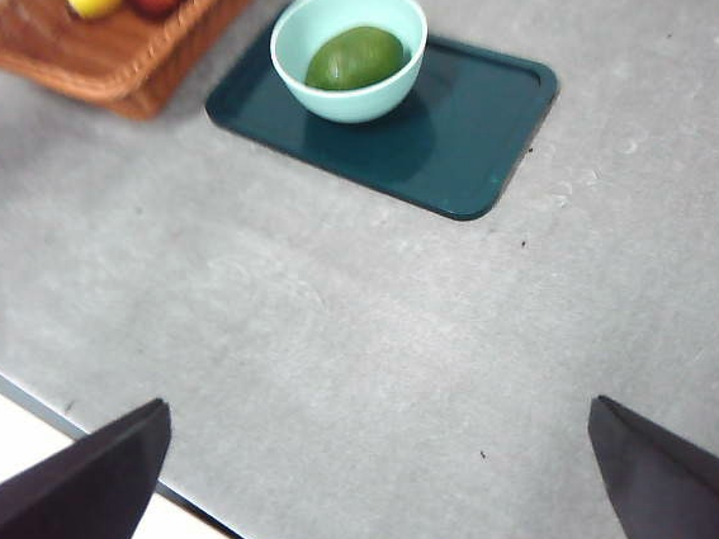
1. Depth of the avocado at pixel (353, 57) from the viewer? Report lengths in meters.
About 0.435 meters.
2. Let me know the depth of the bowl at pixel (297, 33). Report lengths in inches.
Maybe 18.0 inches.
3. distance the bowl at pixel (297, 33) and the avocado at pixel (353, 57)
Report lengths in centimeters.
Looks like 5.6 centimeters.
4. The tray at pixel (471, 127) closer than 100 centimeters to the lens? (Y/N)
Y
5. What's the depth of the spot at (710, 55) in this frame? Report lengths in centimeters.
Estimated at 45.9 centimeters.
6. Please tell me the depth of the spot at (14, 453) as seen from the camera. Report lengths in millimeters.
The camera is 378 millimeters from the spot at (14, 453).
